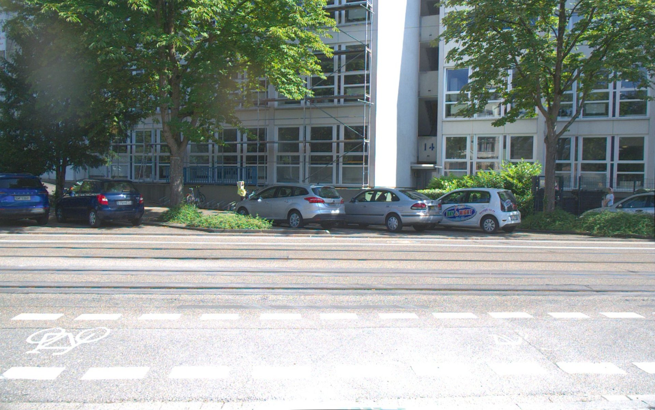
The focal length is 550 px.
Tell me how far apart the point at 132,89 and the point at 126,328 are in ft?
55.5

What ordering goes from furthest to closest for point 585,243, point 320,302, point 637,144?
1. point 637,144
2. point 585,243
3. point 320,302

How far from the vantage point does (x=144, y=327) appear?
605 cm

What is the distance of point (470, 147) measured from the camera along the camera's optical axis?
120ft

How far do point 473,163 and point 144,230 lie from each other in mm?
20214

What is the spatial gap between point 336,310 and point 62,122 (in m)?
17.2

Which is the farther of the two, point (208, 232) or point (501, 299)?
point (208, 232)

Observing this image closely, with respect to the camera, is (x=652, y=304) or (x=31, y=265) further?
(x=31, y=265)

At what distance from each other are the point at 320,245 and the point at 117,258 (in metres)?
4.83

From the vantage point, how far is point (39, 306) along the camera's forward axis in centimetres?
685

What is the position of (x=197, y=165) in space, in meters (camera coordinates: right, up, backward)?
(-7.49, 1.89, -30.39)

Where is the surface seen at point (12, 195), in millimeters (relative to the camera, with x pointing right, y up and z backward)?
(-9798, 187, -16830)

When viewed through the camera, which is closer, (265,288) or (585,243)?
(265,288)

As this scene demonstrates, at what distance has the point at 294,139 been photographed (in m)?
30.4

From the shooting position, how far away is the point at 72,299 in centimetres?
719

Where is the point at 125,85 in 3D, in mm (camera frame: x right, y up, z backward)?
(-7867, 4208, -20899)

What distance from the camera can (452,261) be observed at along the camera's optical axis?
36.0 ft

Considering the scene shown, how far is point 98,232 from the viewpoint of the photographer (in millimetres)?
16168

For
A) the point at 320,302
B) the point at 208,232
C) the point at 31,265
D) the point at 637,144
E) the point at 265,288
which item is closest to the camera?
the point at 320,302

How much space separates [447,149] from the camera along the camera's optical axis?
3357 centimetres

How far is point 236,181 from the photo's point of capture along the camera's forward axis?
2956 cm

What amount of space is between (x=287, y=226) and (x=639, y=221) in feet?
38.4

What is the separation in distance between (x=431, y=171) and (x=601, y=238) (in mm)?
16484
